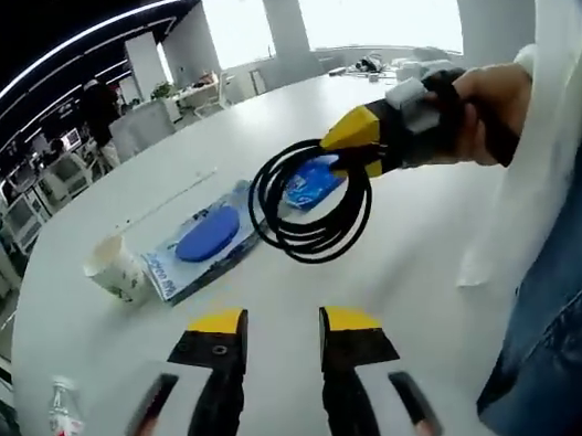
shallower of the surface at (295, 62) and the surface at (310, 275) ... The surface at (310, 275).
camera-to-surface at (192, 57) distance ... 401.6 cm.
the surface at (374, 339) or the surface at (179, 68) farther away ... The surface at (179, 68).
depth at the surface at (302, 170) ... 38.2 cm.
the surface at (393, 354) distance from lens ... 7.1 cm.
